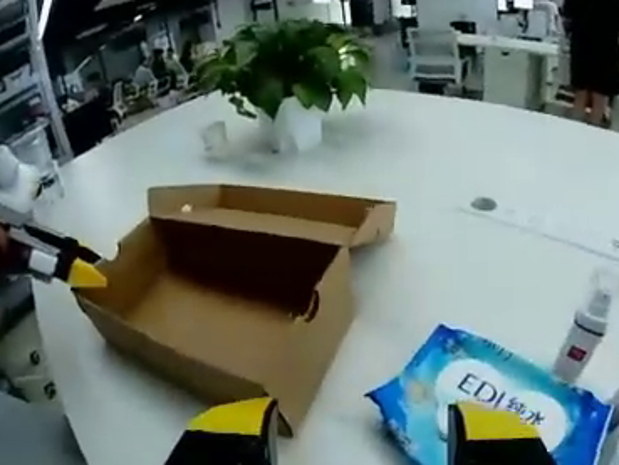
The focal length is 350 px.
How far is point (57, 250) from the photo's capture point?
0.324m

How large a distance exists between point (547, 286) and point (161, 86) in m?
5.726

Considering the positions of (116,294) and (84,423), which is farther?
(116,294)

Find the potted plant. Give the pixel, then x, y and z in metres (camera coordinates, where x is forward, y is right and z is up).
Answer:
[287, 62], at (0.644, -0.052, 0.332)

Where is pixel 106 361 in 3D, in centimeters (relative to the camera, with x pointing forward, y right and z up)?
(36.7, -25.6, -15.4)

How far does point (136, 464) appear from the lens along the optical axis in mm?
254

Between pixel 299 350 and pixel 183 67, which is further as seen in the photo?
pixel 183 67

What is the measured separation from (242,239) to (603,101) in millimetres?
2781

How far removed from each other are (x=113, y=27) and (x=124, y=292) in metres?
6.322

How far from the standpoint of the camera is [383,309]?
0.367 m

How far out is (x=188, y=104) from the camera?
166.0 cm

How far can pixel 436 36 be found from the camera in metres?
2.784

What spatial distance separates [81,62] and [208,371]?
21.194 feet

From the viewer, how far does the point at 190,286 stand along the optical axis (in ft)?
1.492

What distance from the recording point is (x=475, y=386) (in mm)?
232

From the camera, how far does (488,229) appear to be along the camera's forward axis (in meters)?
0.442

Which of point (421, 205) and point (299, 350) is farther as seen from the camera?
point (421, 205)

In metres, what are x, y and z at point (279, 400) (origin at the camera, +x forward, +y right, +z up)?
(0.236, -0.025, -0.120)
